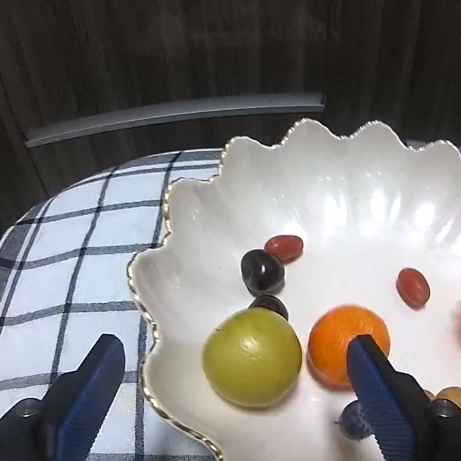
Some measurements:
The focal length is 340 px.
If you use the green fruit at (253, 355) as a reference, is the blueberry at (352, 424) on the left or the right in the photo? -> right
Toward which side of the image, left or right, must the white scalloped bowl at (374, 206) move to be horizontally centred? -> left
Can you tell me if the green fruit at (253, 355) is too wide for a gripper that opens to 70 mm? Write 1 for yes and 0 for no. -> 0
